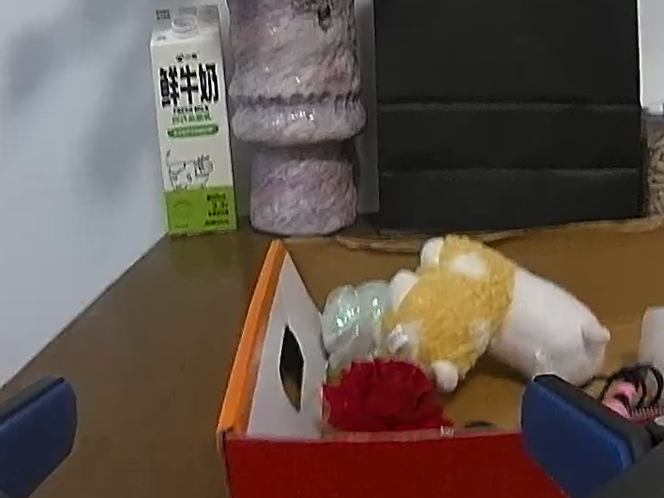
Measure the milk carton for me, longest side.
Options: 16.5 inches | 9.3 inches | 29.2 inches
9.3 inches
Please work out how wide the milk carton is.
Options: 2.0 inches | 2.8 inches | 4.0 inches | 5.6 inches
2.8 inches
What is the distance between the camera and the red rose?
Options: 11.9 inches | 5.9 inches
11.9 inches
